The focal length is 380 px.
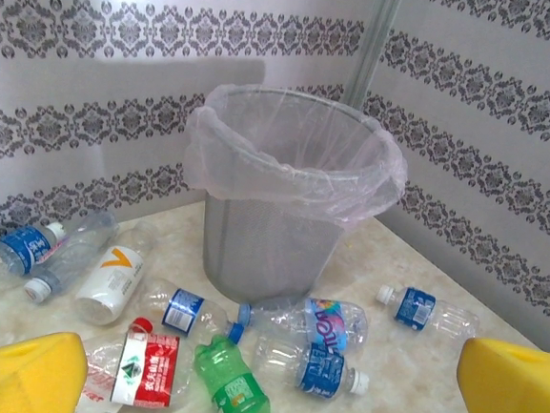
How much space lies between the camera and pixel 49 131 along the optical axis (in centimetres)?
53.0

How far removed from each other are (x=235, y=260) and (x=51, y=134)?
322mm

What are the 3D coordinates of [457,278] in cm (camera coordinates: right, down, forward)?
(39.4, 15.5, 80.9)

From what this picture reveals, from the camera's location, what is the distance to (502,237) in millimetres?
721

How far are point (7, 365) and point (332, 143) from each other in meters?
0.610

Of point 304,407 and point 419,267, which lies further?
point 419,267

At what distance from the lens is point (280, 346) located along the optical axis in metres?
0.558

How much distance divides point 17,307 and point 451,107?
81.7 cm

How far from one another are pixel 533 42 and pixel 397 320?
0.507 m

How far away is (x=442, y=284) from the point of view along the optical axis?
2.478 feet

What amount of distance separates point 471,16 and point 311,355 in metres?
0.638

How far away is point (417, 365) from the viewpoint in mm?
587

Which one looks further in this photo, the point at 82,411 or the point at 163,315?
the point at 163,315

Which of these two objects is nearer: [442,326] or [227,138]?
[227,138]

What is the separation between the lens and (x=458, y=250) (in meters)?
0.797

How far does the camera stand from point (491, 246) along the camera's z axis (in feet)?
2.431

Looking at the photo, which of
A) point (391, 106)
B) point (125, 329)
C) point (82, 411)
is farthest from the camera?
point (391, 106)

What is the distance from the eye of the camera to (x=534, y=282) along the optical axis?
695mm

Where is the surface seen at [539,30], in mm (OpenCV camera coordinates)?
(420, -279, 604)

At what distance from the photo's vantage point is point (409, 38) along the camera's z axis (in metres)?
0.771

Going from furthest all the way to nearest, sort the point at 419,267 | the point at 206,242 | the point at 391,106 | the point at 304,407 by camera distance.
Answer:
the point at 391,106, the point at 419,267, the point at 206,242, the point at 304,407

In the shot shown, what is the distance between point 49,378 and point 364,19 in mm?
866

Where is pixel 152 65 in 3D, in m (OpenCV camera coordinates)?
(-0.186, -0.214, 0.571)
